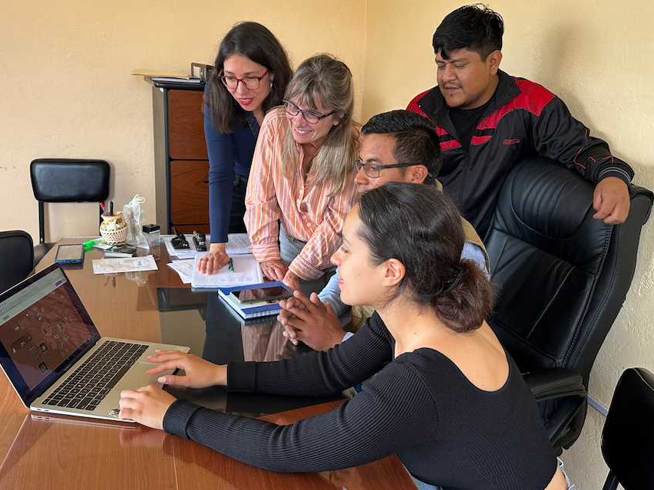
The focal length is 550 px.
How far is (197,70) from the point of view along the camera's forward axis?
3064mm

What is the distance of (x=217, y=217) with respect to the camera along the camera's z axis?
1987 mm

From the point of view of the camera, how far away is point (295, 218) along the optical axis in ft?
6.00

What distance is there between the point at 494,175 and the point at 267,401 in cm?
115

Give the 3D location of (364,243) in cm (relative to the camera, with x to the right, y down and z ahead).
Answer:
(7, 0, 99)

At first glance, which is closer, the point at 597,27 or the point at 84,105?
the point at 597,27

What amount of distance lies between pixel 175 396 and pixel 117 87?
8.29 feet

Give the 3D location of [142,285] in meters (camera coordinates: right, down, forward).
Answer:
(-0.56, 0.12, 1.68)

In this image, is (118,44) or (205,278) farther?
(118,44)

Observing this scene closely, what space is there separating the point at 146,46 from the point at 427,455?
113 inches

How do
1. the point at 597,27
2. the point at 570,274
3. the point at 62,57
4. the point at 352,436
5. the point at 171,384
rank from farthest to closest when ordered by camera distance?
the point at 62,57 > the point at 597,27 > the point at 570,274 > the point at 171,384 > the point at 352,436

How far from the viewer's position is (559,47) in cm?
187

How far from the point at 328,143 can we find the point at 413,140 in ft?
1.03

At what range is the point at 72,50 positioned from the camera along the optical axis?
3.01m

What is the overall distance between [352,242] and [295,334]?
0.43 m

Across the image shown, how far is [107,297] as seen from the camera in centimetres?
156

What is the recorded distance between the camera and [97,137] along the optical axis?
3177 millimetres

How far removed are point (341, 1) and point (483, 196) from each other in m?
2.01

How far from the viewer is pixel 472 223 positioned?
6.25ft

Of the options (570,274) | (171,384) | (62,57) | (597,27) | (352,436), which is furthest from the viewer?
(62,57)

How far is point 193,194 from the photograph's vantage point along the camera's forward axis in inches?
118

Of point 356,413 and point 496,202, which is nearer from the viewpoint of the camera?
point 356,413

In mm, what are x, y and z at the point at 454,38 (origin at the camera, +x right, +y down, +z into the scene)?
(429, -697, 1859)
